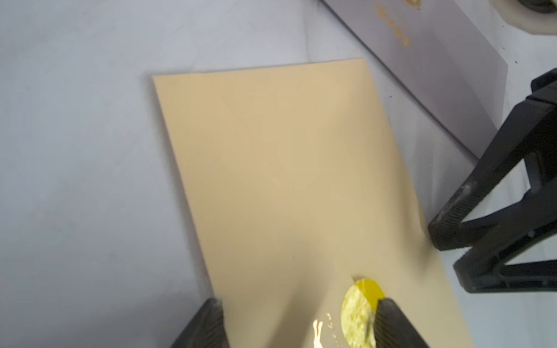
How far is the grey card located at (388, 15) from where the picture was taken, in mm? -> The camera is separated from the grey card located at (388, 15) by 176 mm.
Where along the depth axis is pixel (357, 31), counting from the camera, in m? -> Along the camera's viewing axis, pixel (357, 31) is 0.159 m out.
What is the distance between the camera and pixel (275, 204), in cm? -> From the viewpoint of this photo, pixel (275, 204) is 12.0 cm away.
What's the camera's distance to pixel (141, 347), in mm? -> The estimated depth of pixel (141, 347) from the camera is 95 mm.
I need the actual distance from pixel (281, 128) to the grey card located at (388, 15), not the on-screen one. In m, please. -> In the real scene, pixel (281, 128) and the grey card located at (388, 15) are separated by 0.111 m, point to point.
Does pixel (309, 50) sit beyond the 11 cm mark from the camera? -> yep
